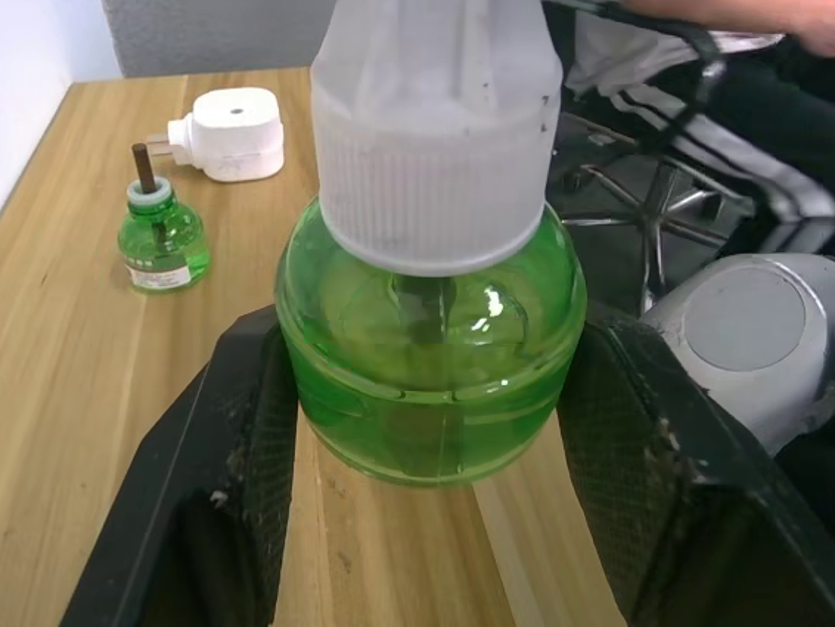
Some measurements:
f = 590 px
**Question:** Which side is the green liquid bottle on compared to the white cap seen at (438, 70) in the image, right or left?
[A] right
[B] left
**Answer:** [B] left

**Question:** Quick one: is the green liquid bottle closer to the lens than the white cap seen at (438, 70), or farther?
[A] closer
[B] farther
**Answer:** [B] farther

**Question:** Is the green liquid bottle too wide for the robot's fingers, which open to 0.073 m?
[A] No
[B] Yes
**Answer:** [A] No

